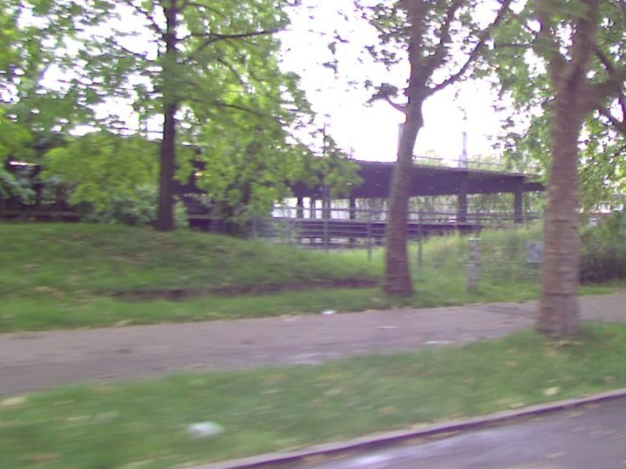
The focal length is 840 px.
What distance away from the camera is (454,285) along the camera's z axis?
1876 centimetres

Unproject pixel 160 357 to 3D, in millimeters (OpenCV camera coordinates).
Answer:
(-1818, 1418, 10202)

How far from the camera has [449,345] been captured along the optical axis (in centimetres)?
1059

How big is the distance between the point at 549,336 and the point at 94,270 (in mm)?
9367

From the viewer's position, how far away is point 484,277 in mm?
22380

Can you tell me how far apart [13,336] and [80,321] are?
1.40m

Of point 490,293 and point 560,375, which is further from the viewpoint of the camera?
point 490,293

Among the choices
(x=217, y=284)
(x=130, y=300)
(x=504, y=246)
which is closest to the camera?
(x=130, y=300)

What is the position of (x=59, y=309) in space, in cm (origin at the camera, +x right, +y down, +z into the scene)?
(-387, 111, 1318)

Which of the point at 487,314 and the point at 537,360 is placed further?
the point at 487,314

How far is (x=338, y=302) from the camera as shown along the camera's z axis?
15.8m

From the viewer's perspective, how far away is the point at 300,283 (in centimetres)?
1858

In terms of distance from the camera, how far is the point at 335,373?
8.79 metres

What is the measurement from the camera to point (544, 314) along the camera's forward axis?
11309mm

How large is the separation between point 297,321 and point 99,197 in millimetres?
15931

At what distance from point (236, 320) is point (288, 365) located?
454cm

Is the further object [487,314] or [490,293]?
[490,293]

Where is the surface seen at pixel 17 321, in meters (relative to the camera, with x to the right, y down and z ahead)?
(-4.20, 1.19, 12.30)

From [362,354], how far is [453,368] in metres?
1.14

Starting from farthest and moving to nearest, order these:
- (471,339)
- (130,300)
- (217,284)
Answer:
1. (217,284)
2. (130,300)
3. (471,339)

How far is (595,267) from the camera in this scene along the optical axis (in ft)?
78.7

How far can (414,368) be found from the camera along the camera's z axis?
31.2 ft

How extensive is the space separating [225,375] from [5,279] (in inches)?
326
